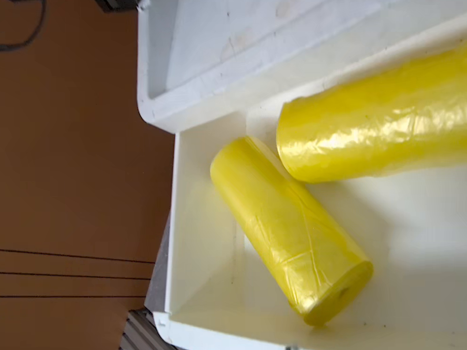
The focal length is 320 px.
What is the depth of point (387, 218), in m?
0.19
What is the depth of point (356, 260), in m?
0.17
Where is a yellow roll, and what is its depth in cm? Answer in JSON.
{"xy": [320, 267], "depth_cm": 16.5}
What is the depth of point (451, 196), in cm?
16.5
